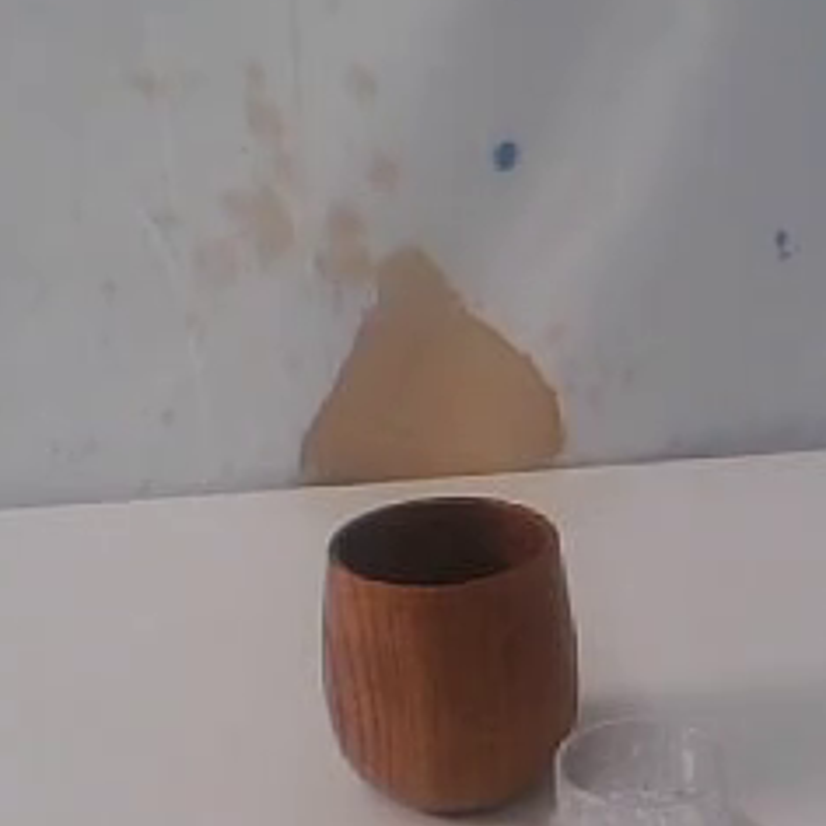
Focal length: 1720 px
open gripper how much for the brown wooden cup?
72 mm
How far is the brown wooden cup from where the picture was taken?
472 mm
